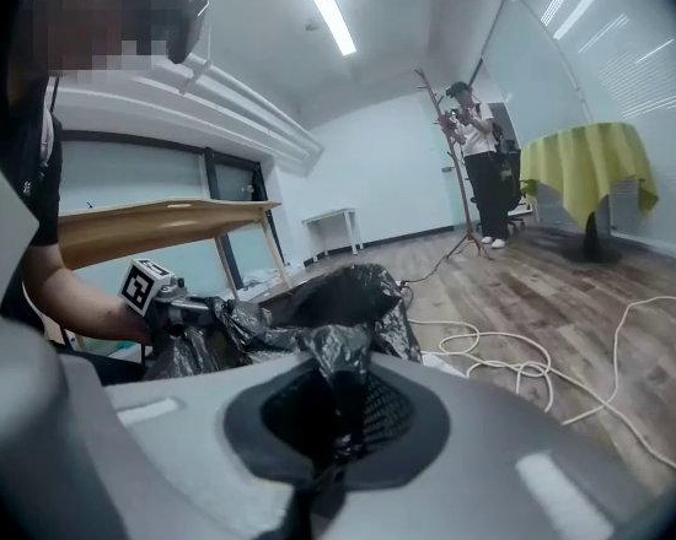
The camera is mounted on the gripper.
how far away is the spot at (498, 238) from the camera in this shot
A rough figure will do.
=> About 5 ft.
Say whether the spot at (316, 113) is located less than 4.4 ft from the camera that shot this. True or false?
=> False
Tell me how far into the scene the spot at (492, 135) sits, measured from the camera. A rough figure will do.
=> I'd estimate 4 ft.
Would you say the spot at (326, 204) or the spot at (468, 304) is farther from the camera?
=> The spot at (326, 204), I'd say.
How far away from the viewer does the spot at (461, 247) sit? A rough figure will do.
=> It's about 6 ft away.
Is the spot at (220, 114) less than 2 ft out from the lens? True or false?
=> False
